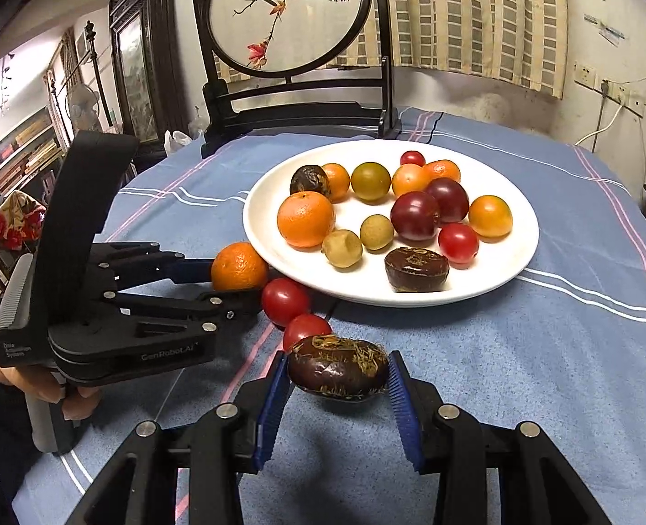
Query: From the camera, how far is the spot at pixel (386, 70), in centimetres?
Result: 33.5 cm.
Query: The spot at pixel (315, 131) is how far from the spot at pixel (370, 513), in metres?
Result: 0.526 m.
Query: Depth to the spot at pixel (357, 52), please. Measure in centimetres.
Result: 75.7 cm.
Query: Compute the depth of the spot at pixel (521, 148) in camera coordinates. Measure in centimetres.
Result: 38.1 cm.
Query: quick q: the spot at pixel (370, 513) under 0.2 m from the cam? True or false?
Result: True.
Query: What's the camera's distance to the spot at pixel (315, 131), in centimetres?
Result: 47.7 cm.
